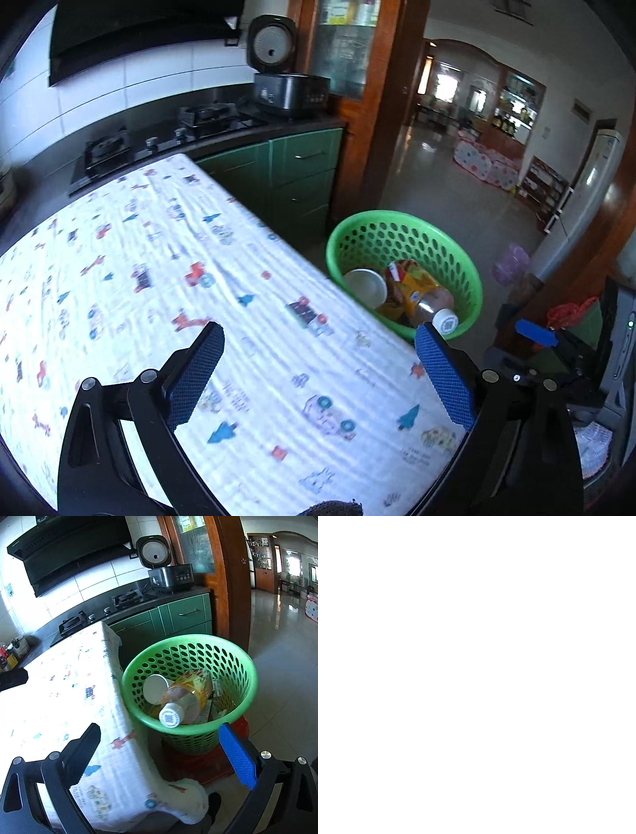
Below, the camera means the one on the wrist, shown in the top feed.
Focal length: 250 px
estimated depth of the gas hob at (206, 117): 761 mm.
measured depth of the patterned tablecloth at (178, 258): 293 mm.
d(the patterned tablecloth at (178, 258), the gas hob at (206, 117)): 753 mm.
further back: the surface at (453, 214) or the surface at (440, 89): The surface at (440, 89).
